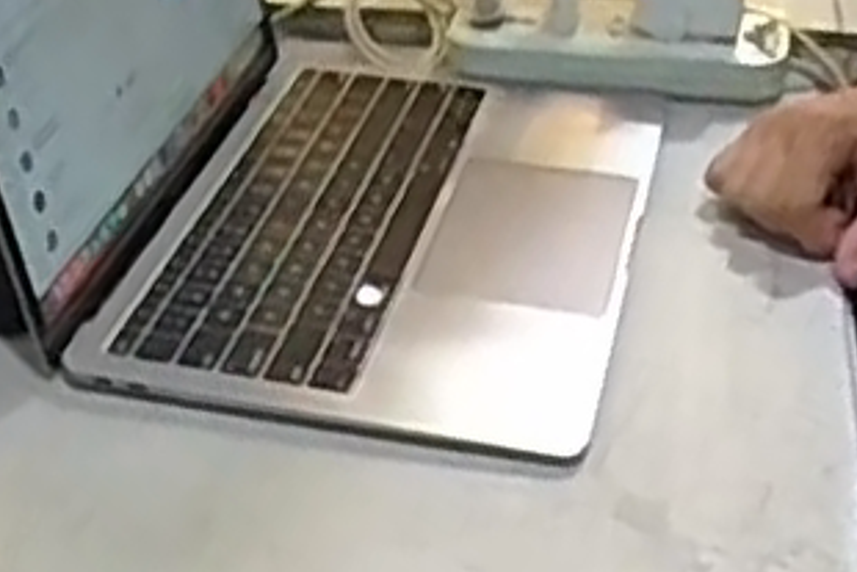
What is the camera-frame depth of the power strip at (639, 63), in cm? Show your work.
Opposite edges: (444, 59), (788, 59)
True size parallel to the image plane: about 18.4 cm
Apparent size = 788 - 444 = 344 px
Focal length: about 1610 px
Depth = focal length * true size / apparent size = 1610 * 18.4 / 344 = 86.1 cm
